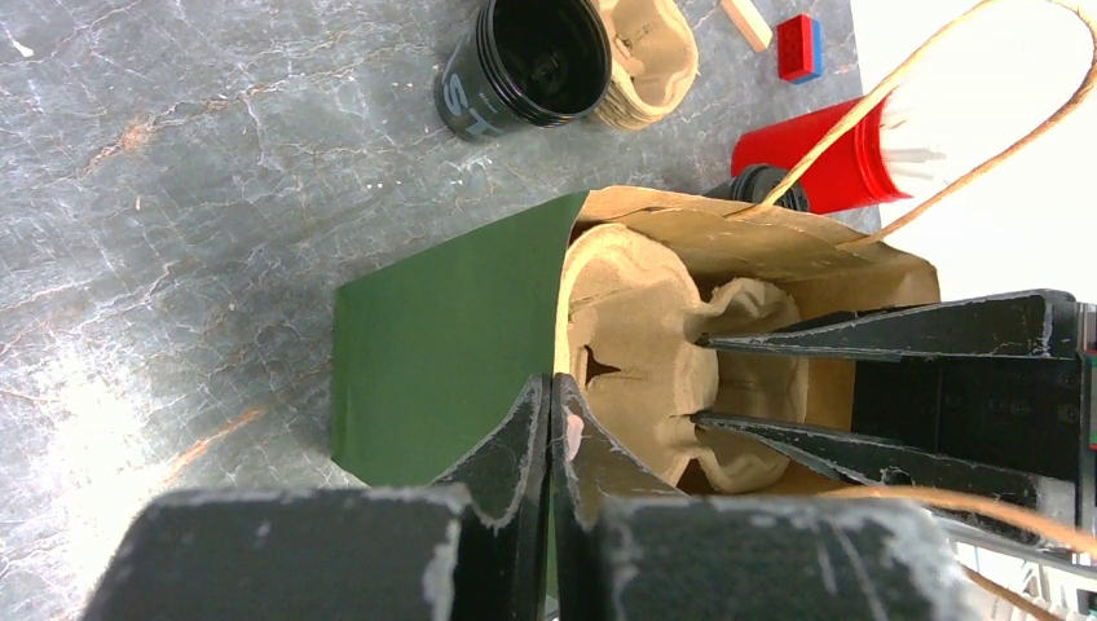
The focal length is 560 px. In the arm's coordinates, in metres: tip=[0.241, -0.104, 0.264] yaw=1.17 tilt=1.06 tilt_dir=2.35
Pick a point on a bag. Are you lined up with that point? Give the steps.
Bag: pixel (446, 317)
Where the gripper would land if lowered vertically: (460, 374)
Gap right in the picture ≈ 0.000 m
Gap up in the picture ≈ 0.021 m
Picture right, in the arm's axes = (cos(yaw), sin(yaw)) = (cos(1.17), sin(1.17)) = (0.390, 0.921)
Picture up, in the arm's axes = (-sin(yaw), cos(yaw)) = (-0.921, 0.390)
Move = gap right × picture right + gap up × picture up = 0.000 × (0.390, 0.921) + 0.021 × (-0.921, 0.390) = (-0.019, 0.008) m
Goal = tip + move = (0.241, -0.104) + (-0.019, 0.008) = (0.222, -0.096) m
Distance to move = √((-0.019)² + 0.008²) = 0.021 m
Lined up (within 0.02 m)? 0.021 ≥ 0.02, so no
